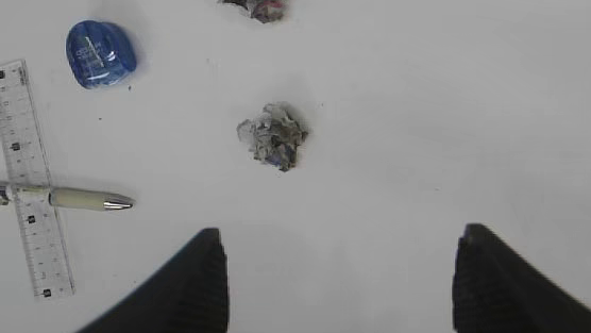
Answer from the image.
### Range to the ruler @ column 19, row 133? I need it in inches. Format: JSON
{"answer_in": 14.1}

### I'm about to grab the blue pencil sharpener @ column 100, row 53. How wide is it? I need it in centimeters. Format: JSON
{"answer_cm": 3.8}

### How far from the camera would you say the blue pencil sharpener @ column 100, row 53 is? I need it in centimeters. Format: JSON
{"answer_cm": 32.7}

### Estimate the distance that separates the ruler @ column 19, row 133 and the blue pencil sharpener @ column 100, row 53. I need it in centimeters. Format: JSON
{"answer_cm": 9.1}

